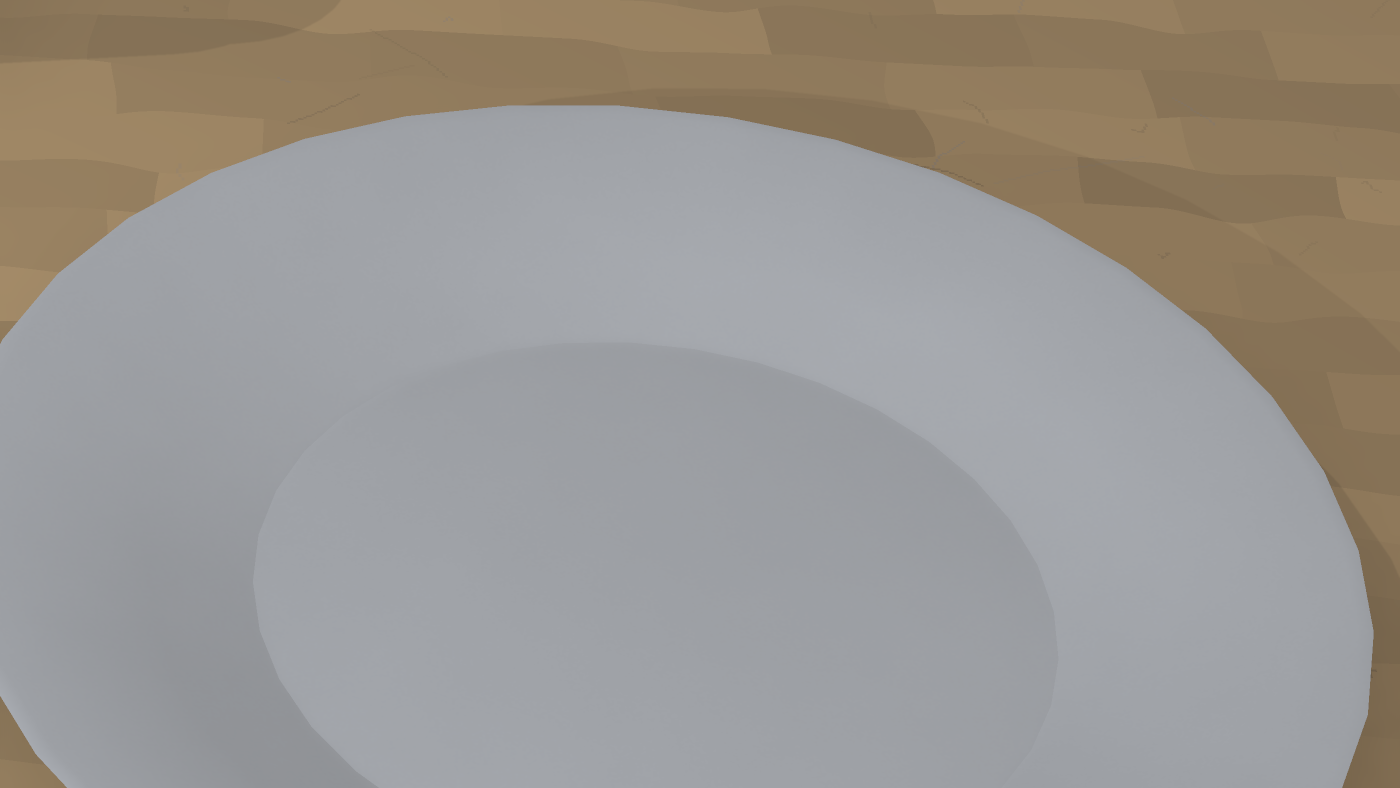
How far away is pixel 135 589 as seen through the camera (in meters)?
0.741

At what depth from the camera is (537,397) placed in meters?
0.807

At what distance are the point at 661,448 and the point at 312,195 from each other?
3.43 inches

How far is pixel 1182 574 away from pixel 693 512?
9.1 centimetres

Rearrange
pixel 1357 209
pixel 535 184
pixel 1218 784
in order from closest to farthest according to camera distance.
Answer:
1. pixel 1218 784
2. pixel 535 184
3. pixel 1357 209

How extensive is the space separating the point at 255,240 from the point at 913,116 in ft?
0.533

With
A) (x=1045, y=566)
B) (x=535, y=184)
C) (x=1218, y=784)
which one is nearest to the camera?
(x=1218, y=784)

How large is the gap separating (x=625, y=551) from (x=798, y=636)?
0.121 feet

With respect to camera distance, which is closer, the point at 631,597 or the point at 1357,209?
the point at 631,597

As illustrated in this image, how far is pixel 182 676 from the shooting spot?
0.727 metres

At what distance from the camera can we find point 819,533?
787mm

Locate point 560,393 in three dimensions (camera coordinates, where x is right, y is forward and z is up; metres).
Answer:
(-0.027, 0.809, 0.000)

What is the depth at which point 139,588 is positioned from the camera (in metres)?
0.741

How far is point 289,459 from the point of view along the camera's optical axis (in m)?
0.783

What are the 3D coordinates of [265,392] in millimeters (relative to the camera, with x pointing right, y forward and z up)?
(-81, 791, 0)

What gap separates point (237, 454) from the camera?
2.554 ft

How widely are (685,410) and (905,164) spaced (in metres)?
0.078

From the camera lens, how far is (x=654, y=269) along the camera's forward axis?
0.834 m

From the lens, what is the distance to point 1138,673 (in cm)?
76.2

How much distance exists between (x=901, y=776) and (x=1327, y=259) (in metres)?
0.197

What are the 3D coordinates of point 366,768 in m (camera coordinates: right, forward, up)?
(-0.057, 0.724, -0.064)
